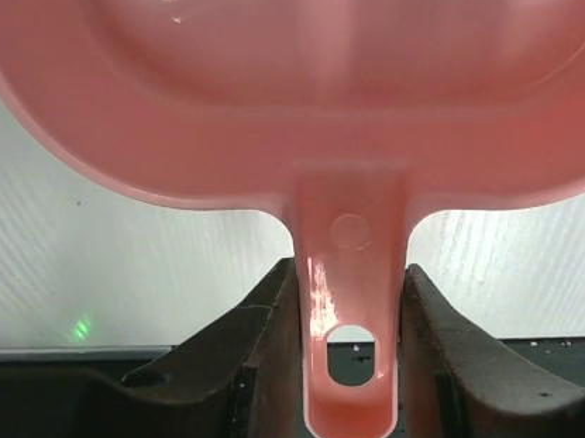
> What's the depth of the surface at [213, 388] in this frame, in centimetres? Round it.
Roughly 7 centimetres from the viewpoint.
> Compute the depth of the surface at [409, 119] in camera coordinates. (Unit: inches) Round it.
The depth is 5 inches.
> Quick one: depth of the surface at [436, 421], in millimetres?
Depth: 66 millimetres.
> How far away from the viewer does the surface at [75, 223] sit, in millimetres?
About 191 millimetres.
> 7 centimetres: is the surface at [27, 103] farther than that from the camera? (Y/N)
Y.
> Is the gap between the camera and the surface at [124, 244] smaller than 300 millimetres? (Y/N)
Y.
